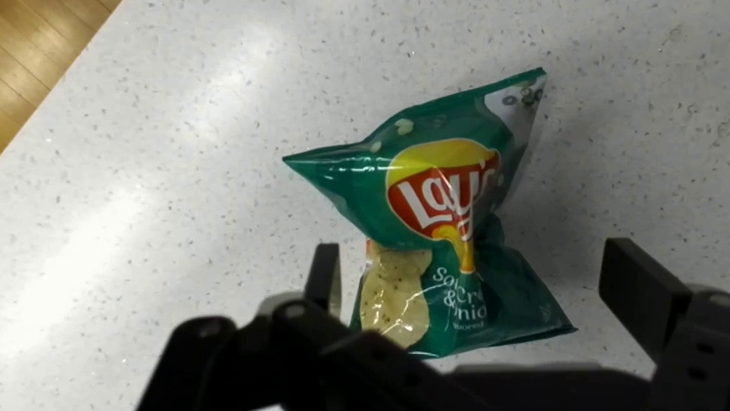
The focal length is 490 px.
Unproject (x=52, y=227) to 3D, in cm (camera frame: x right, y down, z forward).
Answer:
(-18.4, 1.3, 29.3)

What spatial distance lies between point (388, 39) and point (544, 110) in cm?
9.6

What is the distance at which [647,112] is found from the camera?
0.893 ft

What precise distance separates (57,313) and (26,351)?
0.033m

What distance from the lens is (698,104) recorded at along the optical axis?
270 mm

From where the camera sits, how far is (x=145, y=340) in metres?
0.303

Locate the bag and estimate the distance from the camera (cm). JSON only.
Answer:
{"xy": [441, 190], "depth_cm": 19.7}

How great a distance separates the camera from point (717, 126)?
10.71 inches

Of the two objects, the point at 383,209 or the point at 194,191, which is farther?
the point at 194,191

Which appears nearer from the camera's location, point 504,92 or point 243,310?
point 504,92

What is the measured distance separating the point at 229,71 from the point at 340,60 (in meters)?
0.062

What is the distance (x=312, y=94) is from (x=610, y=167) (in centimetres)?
17.6

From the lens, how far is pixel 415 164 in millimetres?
197

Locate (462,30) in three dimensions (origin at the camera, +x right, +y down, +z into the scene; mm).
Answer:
(53, -96, 267)

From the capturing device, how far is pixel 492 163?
7.94 inches

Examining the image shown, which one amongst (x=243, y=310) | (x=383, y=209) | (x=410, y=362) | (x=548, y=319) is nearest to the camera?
(x=410, y=362)

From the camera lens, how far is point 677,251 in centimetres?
28.5

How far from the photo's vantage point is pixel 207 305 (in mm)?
298
